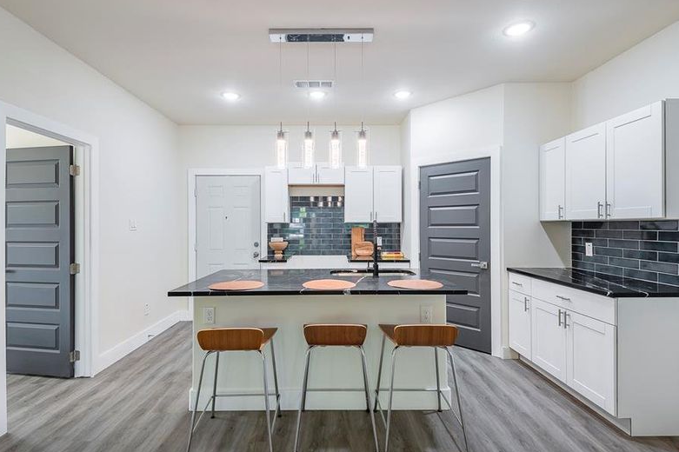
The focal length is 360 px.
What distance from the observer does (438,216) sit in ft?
13.7

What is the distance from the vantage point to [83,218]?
3.24 m

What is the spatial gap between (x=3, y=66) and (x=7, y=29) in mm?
262

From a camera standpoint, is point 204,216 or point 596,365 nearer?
point 596,365

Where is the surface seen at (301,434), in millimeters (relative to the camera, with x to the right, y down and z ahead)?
(-250, 1361, 2414)

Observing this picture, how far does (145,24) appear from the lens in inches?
98.0

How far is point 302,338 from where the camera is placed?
2709mm

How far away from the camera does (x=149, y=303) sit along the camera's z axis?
429 cm

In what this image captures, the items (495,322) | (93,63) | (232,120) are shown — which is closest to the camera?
(93,63)

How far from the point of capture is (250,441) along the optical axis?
2.34m

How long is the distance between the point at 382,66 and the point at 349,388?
2.69m

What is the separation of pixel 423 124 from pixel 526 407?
3.04 meters

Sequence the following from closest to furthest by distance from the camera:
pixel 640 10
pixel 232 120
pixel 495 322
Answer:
pixel 640 10 < pixel 495 322 < pixel 232 120

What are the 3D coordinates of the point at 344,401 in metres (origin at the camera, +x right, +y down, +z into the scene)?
(0.04, 1.28, 2.69)

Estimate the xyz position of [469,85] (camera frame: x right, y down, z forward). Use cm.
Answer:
(134, -145, 367)

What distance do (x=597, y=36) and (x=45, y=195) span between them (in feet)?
15.6

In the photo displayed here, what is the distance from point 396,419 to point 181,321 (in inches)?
142

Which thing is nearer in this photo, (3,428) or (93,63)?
(3,428)

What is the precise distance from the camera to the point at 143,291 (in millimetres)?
4163

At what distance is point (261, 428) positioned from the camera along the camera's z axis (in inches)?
97.4

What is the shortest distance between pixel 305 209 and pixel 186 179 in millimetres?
1746

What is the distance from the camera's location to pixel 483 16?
240 centimetres

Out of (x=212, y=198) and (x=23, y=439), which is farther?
(x=212, y=198)
